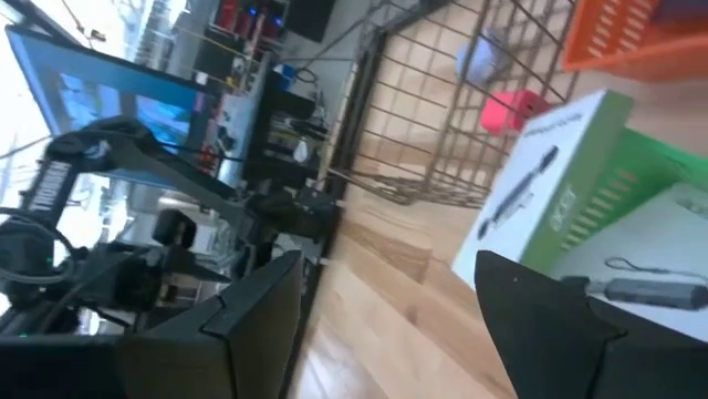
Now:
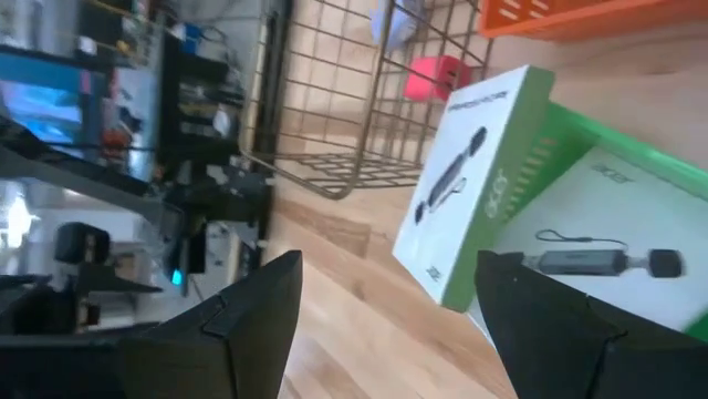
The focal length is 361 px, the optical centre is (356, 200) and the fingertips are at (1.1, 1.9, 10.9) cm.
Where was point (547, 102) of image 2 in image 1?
[624, 126]
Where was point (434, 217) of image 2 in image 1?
[498, 233]
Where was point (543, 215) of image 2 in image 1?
[615, 243]
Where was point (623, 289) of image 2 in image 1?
[702, 325]
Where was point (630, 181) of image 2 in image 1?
out of view
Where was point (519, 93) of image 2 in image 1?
[594, 114]
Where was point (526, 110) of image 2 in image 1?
[600, 129]
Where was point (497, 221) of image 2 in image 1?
[561, 236]
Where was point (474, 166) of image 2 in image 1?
[542, 183]
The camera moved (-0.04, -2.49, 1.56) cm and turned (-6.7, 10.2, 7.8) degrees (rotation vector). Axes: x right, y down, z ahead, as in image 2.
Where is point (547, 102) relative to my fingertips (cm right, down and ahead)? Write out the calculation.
In image 1: (624, 126)
Lens distortion: small
Without the rotation = (624, 126) rotated by (6.7, -10.2, -7.8) degrees = (529, 61)
Parallax in y = 61 - 102 = -41 px
Pixels from centre = 61 - 200 = -139 px
Depth = (focal length · move down - pixels from centre · move ahead) / parallax = (361 · (-2.49) - (-139) · 1.56) / (-41) = (-898.89 - (-216.84)) / (-41) = -682.05 / (-41) = 16.6 cm
Right of the camera = (x - centre x) · depth / focal length = (547 - 356) · 16.6 / 361 = 8.8 cm
Down from the camera = (y - centre y) · depth / focal length = (102 - 200) · 16.6 / 361 = -4.5 cm
From the fingertips = (right, down, depth) - fingertips = (8.8, -4.5, 16.6) - (1.1, 1.9, 10.9) = (7.7, -6.4, 5.7) cm
Between the fingers? no
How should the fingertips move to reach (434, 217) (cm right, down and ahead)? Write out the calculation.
In image 1: (498, 233)
Lens distortion: small
Without the rotation = (498, 233) rotated by (6.7, -10.2, -7.8) degrees = (428, 176)
Parallax in y = 176 - 217 = -41 px
Pixels from centre = 176 - 200 = -24 px
Depth = (focal length · move down - pixels from centre · move ahead) / parallax = (361 · (-2.49) - (-24) · 1.56) / (-41) = (-898.89 - (-37.44)) / (-41) = -861.45 / (-41) = 21.0 cm
Right of the camera = (x - centre x) · depth / focal length = (434 - 356) · 21.0 / 361 = 4.5 cm
Down from the camera = (y - centre y) · depth / focal length = (217 - 200) · 21.0 / 361 = 1.0 cm
From the fingertips = (right, down, depth) - fingertips = (4.5, 1.0, 21.0) - (1.1, 1.9, 10.9) = (3.4, -0.9, 10.1) cm
Between the fingers? no
